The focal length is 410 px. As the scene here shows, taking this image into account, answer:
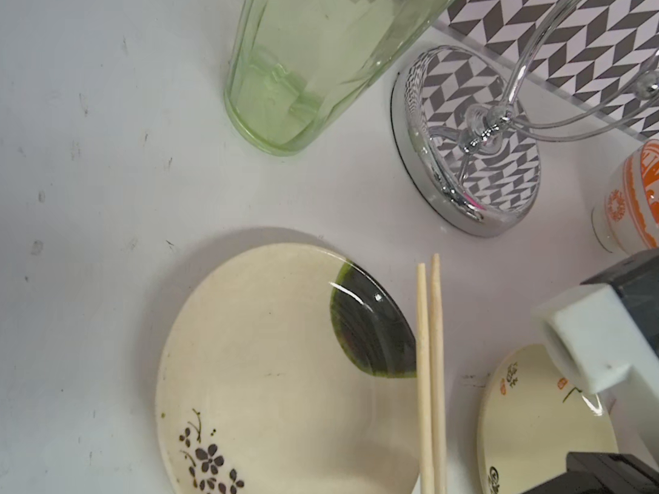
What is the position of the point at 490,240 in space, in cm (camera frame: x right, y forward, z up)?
(13.4, 36.1, 0.2)

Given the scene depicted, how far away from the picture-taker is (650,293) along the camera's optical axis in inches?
5.52

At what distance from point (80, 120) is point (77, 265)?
76 millimetres

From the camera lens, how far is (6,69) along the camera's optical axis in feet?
0.663

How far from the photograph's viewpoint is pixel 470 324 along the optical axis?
1.023 feet

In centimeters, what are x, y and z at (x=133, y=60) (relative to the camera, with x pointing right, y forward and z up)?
(-11.4, 24.2, 9.9)

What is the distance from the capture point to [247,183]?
254 millimetres

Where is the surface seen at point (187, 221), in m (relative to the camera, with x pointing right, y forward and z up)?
(-0.079, 0.223, 0.012)

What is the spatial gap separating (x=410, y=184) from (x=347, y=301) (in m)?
0.123

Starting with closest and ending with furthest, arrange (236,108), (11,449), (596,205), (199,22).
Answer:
(11,449), (236,108), (199,22), (596,205)

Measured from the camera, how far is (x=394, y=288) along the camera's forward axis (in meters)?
0.286

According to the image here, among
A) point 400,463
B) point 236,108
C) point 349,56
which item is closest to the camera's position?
point 349,56

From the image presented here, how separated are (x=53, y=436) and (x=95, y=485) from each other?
2.7 cm

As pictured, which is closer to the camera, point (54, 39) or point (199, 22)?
point (54, 39)

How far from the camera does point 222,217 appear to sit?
23.5 cm

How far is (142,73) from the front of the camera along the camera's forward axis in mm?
242

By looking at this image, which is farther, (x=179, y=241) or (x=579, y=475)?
(x=179, y=241)

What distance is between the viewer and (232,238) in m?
0.234

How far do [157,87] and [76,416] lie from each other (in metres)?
0.177

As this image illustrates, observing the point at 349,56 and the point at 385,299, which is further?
the point at 385,299

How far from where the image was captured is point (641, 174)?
0.419m

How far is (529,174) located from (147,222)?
0.316 meters
